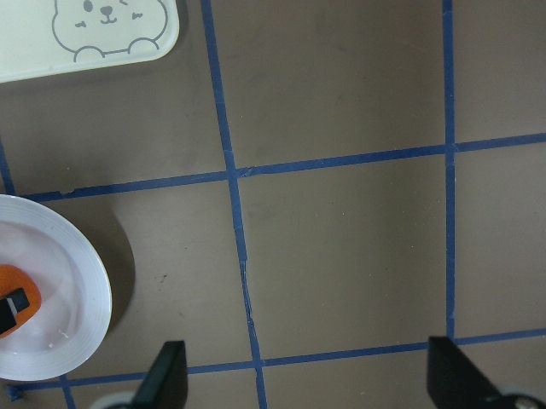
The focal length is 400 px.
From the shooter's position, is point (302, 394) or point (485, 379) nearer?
point (485, 379)

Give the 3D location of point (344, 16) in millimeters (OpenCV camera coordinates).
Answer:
(69, -187, 394)

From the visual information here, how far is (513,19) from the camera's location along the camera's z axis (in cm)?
39.4

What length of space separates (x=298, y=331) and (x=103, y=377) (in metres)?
0.251

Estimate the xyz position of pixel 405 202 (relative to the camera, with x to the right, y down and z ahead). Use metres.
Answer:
(0.145, -0.002, 0.441)

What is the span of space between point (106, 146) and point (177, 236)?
0.405 ft

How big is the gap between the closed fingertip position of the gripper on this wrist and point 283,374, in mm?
369

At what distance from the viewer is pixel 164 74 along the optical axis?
1.335 feet

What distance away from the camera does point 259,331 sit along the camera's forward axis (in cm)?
48.0

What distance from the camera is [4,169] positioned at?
0.430 m

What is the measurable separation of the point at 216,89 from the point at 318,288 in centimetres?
25.1

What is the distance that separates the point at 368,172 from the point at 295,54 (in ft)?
0.477

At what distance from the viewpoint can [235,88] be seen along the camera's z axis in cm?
41.1

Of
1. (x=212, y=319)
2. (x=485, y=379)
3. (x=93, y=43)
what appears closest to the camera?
(x=485, y=379)

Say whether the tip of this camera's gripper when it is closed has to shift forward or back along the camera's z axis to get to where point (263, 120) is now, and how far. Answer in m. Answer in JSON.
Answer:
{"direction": "forward", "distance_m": 0.259}

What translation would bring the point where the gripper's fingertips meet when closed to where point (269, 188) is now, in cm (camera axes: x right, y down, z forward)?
(-1.8, -7.5, 27.7)

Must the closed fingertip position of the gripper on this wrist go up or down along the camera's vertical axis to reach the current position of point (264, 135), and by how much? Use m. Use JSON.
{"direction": "up", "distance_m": 0.132}

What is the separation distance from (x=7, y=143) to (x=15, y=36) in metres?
0.111

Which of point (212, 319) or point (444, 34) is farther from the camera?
point (212, 319)

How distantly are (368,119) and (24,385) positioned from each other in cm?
53.1

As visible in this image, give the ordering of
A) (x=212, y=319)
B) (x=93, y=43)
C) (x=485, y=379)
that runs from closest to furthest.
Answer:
1. (x=485, y=379)
2. (x=93, y=43)
3. (x=212, y=319)

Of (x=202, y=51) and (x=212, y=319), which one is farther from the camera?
(x=212, y=319)

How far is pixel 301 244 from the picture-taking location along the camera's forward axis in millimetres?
454

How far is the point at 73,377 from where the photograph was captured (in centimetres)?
49.6

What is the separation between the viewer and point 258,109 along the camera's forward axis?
41.6cm

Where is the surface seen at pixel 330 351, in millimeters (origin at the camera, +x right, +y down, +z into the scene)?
(69, 181, 488)

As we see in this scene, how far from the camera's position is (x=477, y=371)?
4.68 inches
